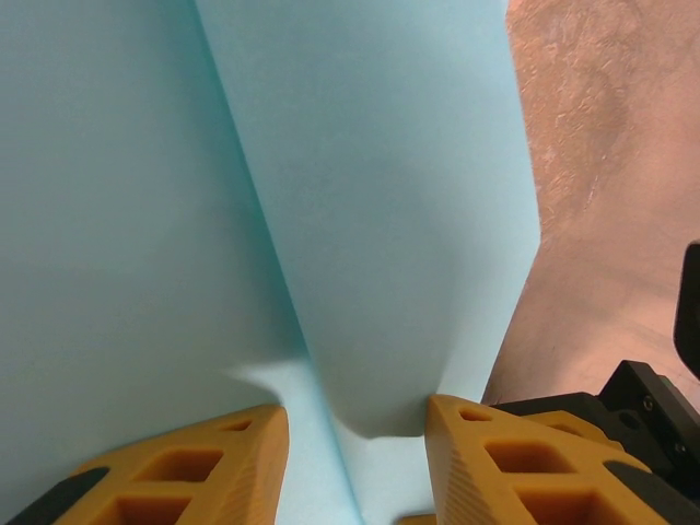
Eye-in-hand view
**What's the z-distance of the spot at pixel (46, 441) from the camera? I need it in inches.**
roughly 2.5 inches

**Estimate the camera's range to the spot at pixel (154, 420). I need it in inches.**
roughly 2.9 inches

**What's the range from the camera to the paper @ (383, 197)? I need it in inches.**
roughly 3.1 inches

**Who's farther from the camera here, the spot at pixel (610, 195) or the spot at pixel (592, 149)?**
the spot at pixel (610, 195)

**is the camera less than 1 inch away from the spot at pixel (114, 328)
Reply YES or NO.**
NO

